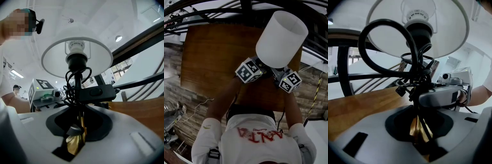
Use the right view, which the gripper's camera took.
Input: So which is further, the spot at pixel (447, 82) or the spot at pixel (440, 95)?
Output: The spot at pixel (447, 82).
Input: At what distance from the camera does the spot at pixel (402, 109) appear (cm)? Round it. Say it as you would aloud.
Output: Eight centimetres.
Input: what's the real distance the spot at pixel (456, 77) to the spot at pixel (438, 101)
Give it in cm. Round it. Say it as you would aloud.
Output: Eleven centimetres.
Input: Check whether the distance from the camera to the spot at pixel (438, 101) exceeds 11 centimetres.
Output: Nope.
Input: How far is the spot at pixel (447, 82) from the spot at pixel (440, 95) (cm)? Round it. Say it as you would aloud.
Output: Ten centimetres.
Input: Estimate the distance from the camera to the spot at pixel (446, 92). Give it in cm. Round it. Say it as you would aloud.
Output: Seven centimetres.
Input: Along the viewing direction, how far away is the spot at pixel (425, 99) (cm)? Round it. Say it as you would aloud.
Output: Seven centimetres.
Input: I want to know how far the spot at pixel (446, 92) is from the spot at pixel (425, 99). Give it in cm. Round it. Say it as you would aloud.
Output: Four centimetres.
